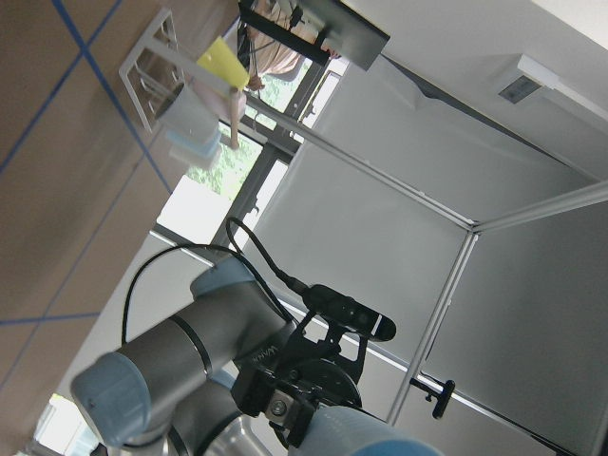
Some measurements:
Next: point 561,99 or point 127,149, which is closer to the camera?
point 127,149

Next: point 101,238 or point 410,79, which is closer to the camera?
point 101,238

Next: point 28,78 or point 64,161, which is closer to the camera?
point 28,78

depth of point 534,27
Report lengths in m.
2.204 meters

